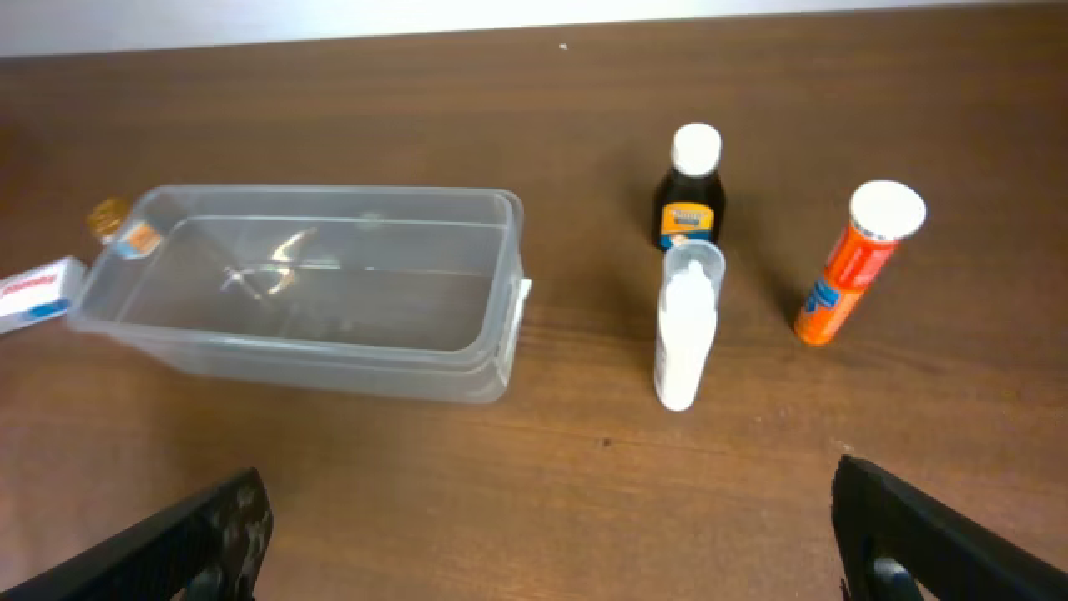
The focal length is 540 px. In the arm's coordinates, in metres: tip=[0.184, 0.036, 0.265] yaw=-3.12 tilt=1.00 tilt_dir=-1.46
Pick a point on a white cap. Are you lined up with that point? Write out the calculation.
White cap: at (698, 142)
Spot straight below the gripper: (594, 597)
Offset right in the picture ≈ 0.088 m
Offset up in the picture ≈ 0.258 m
Picture right, in the arm's axes = (cos(yaw), sin(yaw)) = (cos(-3.12), sin(-3.12)) = (-1.000, -0.022)
Picture up, in the arm's axes = (-sin(yaw), cos(yaw)) = (0.022, -1.000)
Move = offset right × picture right + offset up × picture up = 0.088 × (-1.000, -0.022) + 0.258 × (0.022, -1.000) = (-0.082, -0.260) m
Target = tip + move = (0.184, 0.036) + (-0.082, -0.260) = (0.102, -0.224) m
Distance to move = √((-0.082)² + (-0.260)²) = 0.273 m
Lined up (within 0.02 m)? 0.273 ≥ 0.02, so no
